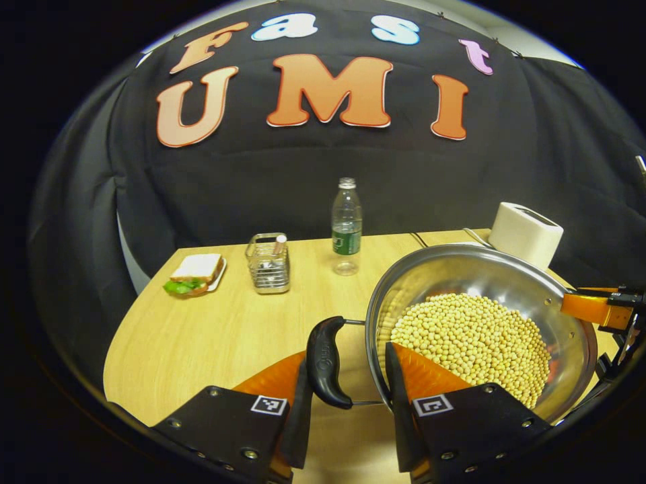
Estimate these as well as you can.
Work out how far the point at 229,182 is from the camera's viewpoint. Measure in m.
0.639

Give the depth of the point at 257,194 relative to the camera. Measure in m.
0.673

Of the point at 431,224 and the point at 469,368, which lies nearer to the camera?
point at 469,368

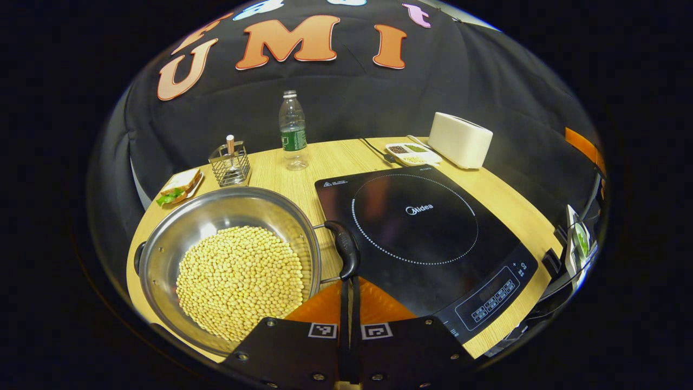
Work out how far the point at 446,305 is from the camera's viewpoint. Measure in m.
0.117

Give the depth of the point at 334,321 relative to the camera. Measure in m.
0.072

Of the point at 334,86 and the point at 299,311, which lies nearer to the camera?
point at 299,311

